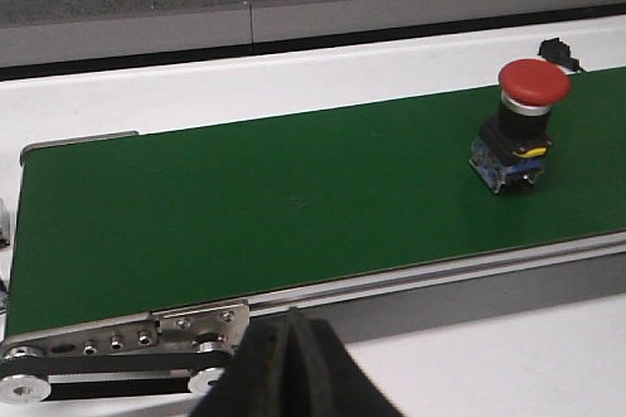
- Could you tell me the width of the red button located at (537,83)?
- 3.7cm
